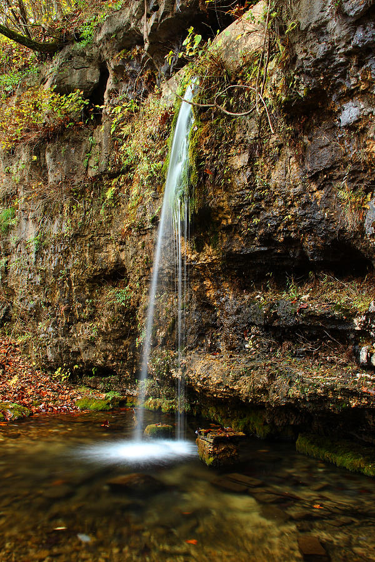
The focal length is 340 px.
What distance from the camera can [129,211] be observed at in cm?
858

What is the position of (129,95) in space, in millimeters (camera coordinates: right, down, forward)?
(-1620, -5192, 9609)

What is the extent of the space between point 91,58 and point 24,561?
12.1m

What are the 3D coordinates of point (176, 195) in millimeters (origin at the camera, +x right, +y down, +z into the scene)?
(-216, -1699, 6781)

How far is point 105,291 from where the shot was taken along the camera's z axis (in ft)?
29.8

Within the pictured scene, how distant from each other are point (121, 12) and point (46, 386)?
33.7ft

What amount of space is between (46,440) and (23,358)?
188 inches

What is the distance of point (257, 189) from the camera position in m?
5.87

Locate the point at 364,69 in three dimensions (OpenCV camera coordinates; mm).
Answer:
(2341, -2805, 4547)

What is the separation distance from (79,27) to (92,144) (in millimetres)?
4057

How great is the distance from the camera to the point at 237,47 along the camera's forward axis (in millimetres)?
6309

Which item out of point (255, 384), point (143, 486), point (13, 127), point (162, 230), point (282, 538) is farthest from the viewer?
point (13, 127)

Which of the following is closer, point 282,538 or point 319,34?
point 282,538

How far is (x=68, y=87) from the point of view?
10.5 m

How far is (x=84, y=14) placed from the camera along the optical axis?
10.9m

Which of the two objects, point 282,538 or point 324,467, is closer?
point 282,538

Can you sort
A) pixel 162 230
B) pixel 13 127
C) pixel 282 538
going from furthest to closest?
pixel 13 127 > pixel 162 230 > pixel 282 538

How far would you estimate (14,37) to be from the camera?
424 inches

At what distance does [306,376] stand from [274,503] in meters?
1.81

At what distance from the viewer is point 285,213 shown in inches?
221

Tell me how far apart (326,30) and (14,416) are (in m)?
8.55

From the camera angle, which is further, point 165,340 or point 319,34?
point 165,340

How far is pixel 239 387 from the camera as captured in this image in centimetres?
569
